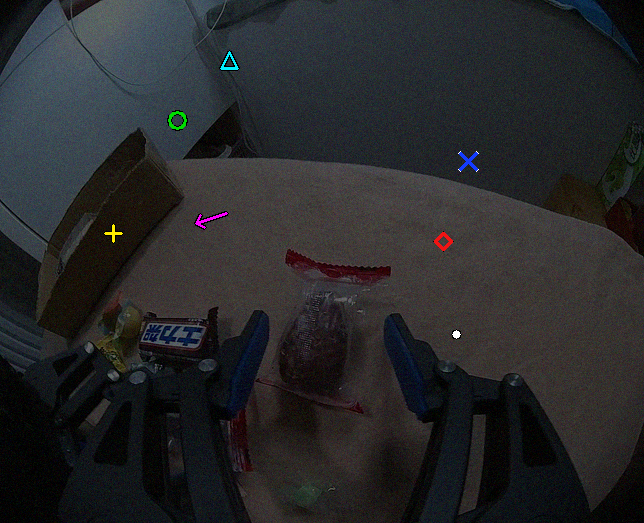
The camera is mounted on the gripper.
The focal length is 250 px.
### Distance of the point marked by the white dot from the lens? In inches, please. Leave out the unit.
4.5

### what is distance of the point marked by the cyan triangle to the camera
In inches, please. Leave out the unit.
19.2

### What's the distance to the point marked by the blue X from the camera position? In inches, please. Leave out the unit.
20.8

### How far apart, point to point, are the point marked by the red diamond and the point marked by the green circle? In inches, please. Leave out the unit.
25.2

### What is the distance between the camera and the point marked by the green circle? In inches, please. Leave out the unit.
18.6

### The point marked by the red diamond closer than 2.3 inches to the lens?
No.

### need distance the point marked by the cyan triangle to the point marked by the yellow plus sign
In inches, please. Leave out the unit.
23.8

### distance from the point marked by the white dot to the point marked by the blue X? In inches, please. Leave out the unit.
23.0

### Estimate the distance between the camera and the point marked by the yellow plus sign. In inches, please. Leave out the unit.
6.9

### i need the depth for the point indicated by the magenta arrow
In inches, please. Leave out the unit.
7.8

